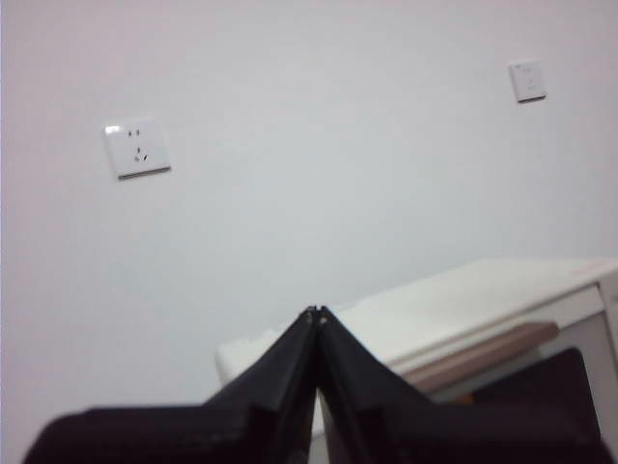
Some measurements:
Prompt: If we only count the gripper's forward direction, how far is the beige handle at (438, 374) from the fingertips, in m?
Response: 0.123

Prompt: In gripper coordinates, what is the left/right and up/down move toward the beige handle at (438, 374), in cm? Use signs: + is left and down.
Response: (-7.6, 11.0)

